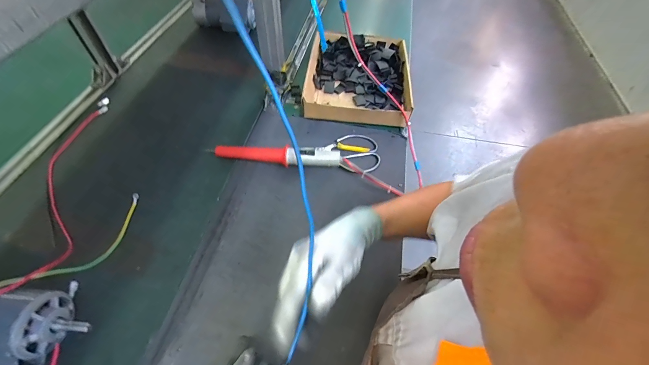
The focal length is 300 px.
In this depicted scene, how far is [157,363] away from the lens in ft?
1.322

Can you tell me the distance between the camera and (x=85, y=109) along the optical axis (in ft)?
2.342

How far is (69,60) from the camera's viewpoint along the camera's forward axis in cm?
72.4

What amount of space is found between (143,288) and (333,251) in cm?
33.9

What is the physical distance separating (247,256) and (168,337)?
5.98 inches

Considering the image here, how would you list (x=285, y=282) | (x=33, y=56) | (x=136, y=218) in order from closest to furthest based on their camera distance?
(x=285, y=282) → (x=136, y=218) → (x=33, y=56)

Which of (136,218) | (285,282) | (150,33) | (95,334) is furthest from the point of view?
(150,33)

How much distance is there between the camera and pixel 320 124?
698 mm

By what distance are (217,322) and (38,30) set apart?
1.270 feet

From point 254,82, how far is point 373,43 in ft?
1.163

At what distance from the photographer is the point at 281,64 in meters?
0.663

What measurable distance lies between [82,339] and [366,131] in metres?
0.615

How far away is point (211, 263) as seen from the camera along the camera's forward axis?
48.5 centimetres

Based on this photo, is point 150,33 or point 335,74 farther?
point 150,33

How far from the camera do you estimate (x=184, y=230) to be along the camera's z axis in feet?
1.727

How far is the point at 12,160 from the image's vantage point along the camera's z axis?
621mm

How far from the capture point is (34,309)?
0.383 metres

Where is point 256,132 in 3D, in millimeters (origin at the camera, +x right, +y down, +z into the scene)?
(-166, -121, 723)

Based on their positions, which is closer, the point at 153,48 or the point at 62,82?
the point at 62,82

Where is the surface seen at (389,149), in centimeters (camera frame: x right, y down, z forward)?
(15.2, -7.8, 69.3)

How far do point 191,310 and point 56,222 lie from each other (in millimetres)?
313

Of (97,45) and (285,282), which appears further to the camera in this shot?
(97,45)

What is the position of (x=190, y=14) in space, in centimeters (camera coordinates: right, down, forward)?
(-42.3, -53.1, 93.8)
